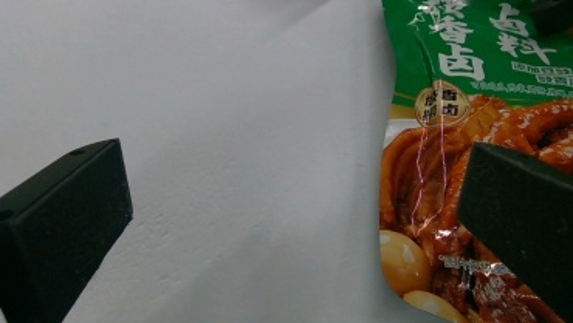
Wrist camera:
**Does pixel (175, 28) lie beyond 5.3 in of the camera?**
Yes

**Does pixel (61, 243) lie beyond 1 in of the camera?**
Yes

**Does pixel (65, 37) lie beyond 19 in of the camera?**
No

**Does pixel (511, 138) lie beyond 10 in of the camera?**
No

**Does pixel (339, 243) lie beyond 2.5 in of the camera?**
Yes

**Does pixel (426, 121) lie beyond 3 in of the camera?**
Yes

